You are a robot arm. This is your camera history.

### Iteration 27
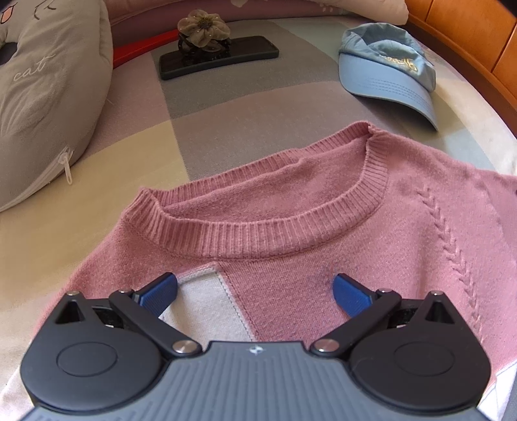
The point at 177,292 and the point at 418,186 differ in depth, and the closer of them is the point at 177,292.
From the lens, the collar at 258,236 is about 156mm away.

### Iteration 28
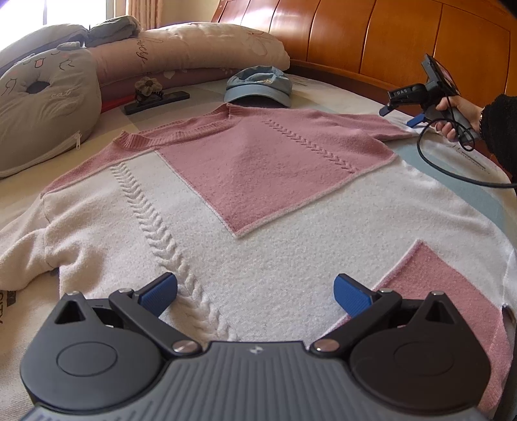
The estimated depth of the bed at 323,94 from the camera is 630mm.

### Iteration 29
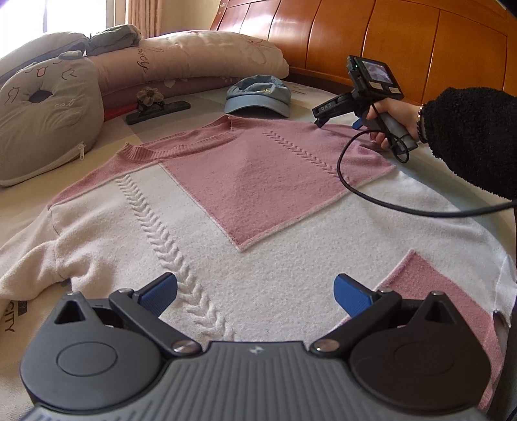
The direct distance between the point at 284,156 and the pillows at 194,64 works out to 529mm.
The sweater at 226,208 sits 242mm from the camera.
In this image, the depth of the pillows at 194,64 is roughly 617mm.
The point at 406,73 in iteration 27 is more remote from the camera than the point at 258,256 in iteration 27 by 78mm.
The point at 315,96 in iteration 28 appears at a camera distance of 603mm.

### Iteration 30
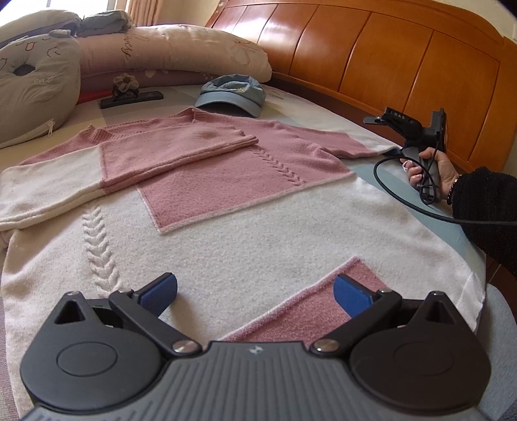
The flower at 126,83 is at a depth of 449mm.
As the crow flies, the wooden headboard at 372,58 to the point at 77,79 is 882mm.
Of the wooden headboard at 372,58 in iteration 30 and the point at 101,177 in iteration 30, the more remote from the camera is the wooden headboard at 372,58 in iteration 30.

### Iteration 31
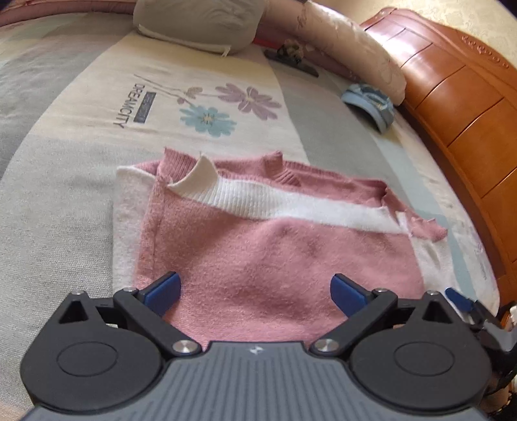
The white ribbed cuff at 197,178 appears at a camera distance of 181mm.
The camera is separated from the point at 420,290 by 229mm.
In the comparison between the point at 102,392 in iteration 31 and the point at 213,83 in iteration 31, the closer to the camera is the point at 102,392 in iteration 31.
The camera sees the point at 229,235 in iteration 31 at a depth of 175mm.
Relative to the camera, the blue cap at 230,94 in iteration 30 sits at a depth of 496mm.
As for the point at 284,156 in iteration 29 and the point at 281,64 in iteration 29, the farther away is the point at 281,64 in iteration 29.
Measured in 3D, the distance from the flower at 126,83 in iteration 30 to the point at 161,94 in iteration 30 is 99mm.
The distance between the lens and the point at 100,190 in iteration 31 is 168mm.
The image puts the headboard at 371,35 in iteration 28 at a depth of 596mm.
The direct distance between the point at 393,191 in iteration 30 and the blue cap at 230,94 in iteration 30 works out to 398mm.
